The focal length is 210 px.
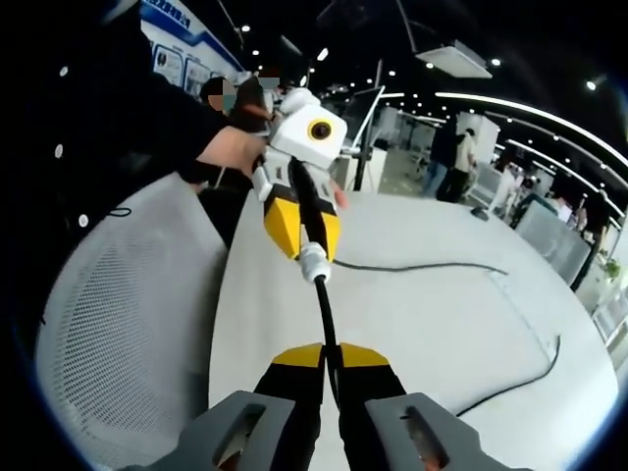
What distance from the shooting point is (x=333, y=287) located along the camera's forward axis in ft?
1.046

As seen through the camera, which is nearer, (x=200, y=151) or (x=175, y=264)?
(x=175, y=264)

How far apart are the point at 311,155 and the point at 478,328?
375mm

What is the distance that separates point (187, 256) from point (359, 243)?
0.326 meters

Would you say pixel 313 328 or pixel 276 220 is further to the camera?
pixel 313 328

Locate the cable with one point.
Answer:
[326,325]

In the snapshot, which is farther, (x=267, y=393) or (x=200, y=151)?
(x=200, y=151)

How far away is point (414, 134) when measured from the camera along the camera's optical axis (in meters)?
4.650

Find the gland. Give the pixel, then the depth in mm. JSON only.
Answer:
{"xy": [312, 261], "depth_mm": 150}

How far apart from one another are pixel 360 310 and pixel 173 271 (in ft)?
0.900

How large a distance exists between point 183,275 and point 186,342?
0.100 m

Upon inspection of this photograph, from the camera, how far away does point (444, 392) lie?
177 mm

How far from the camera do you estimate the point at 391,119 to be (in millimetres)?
4744

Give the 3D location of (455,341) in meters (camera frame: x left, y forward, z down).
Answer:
(-0.202, 0.242, 0.147)

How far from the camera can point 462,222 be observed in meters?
0.635

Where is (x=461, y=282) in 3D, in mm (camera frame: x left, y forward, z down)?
(-291, 359, 78)

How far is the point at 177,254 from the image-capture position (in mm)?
255

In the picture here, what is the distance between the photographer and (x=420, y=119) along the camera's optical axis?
4.426 meters

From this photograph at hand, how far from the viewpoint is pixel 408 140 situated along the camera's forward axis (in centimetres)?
479.1
